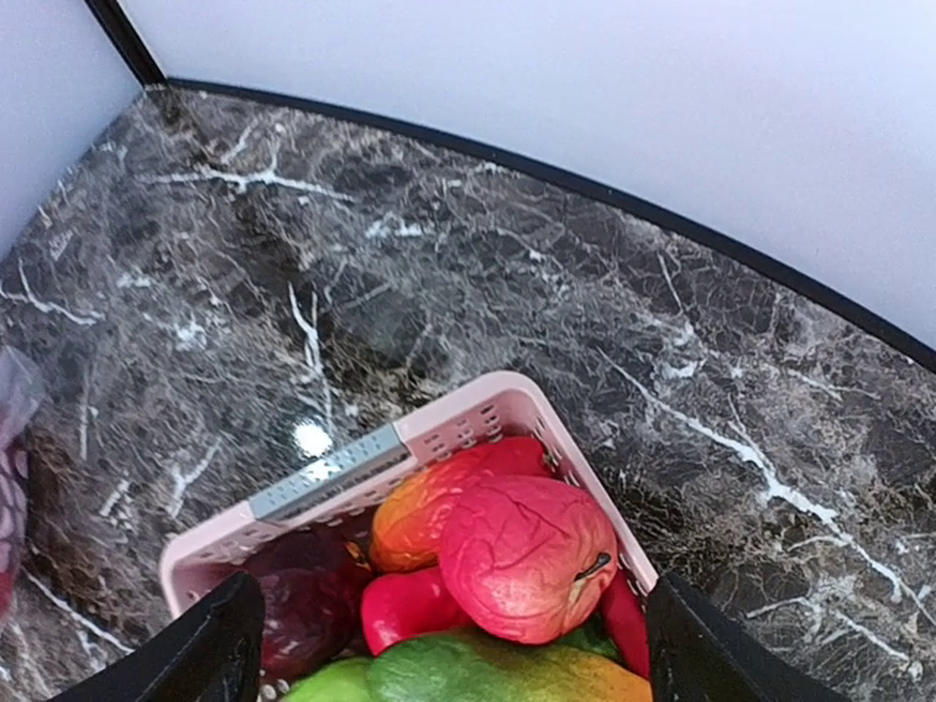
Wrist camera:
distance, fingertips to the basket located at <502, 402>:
14.0 cm
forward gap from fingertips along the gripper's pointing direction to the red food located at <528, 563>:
4.7 cm
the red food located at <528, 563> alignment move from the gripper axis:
2.4 cm right, then 4.2 cm down
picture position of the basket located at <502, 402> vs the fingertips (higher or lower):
higher
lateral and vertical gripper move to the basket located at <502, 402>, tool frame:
2.1 cm right, then 3.2 cm down
